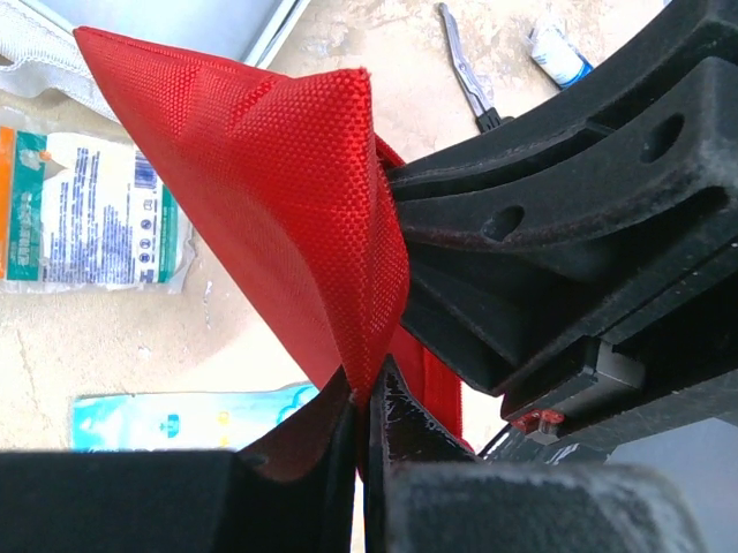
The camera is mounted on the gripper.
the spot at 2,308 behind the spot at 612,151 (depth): 196 mm
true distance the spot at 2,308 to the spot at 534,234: 295 mm
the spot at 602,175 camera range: 79 mm
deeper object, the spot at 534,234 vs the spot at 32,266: The spot at 32,266
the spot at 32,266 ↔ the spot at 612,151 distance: 296 mm
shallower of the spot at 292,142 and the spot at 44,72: The spot at 292,142
